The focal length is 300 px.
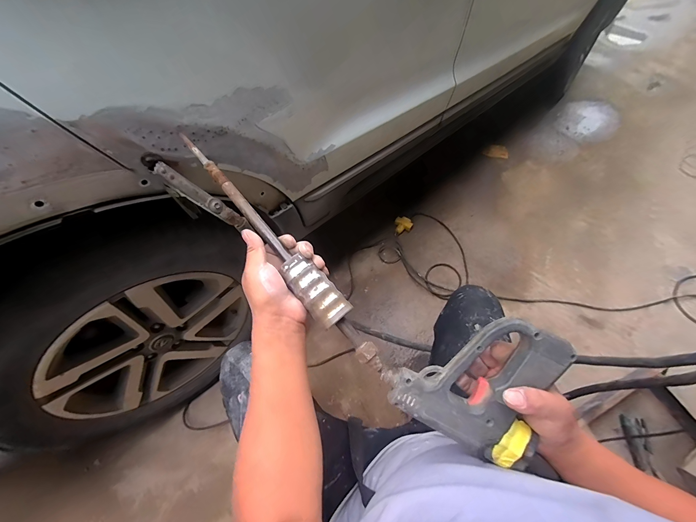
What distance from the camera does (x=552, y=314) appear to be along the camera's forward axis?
111.8cm

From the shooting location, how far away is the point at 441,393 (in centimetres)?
34.1

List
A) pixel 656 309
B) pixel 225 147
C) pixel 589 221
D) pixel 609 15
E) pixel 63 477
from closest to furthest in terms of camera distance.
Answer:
pixel 225 147
pixel 63 477
pixel 656 309
pixel 589 221
pixel 609 15

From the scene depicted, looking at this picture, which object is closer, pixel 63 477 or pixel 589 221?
pixel 63 477

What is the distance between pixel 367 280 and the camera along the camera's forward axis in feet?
4.027

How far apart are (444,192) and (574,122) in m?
1.233

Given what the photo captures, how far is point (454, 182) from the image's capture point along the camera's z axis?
148.3cm

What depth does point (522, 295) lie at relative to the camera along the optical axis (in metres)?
1.214

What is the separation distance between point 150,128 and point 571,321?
4.507 ft

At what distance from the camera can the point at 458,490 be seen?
0.312 meters

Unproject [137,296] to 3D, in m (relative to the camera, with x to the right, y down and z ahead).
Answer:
(-0.425, 0.073, 0.597)

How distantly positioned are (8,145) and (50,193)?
71 millimetres

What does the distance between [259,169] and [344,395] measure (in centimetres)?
76.7

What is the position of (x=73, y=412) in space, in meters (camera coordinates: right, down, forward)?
(-0.591, 0.326, 0.636)

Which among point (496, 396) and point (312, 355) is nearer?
point (496, 396)

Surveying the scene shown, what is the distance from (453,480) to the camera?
0.328 m

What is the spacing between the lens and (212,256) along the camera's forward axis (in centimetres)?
66.6

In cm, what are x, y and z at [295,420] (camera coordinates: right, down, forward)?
(-6.2, 19.0, 35.0)

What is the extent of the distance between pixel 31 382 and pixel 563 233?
186.1 centimetres

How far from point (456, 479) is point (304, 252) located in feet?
1.029

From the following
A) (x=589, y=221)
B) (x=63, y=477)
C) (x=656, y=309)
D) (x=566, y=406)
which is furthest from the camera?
(x=589, y=221)

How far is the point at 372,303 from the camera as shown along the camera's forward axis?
1.173 m
